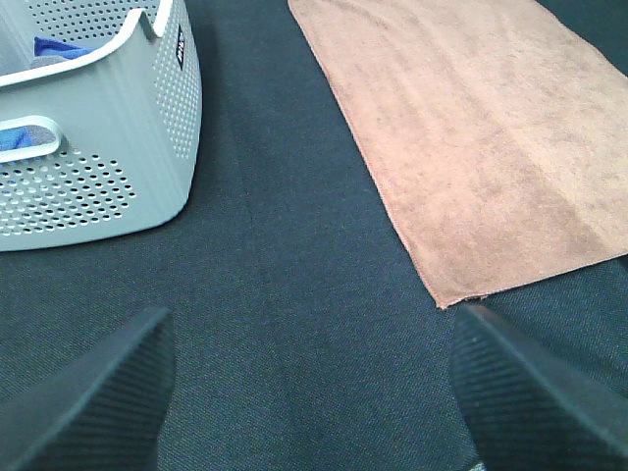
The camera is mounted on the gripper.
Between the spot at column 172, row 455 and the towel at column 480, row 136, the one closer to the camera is the spot at column 172, row 455.
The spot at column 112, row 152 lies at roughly 14.8 inches from the camera.
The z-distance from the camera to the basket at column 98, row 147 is 14.5 inches.
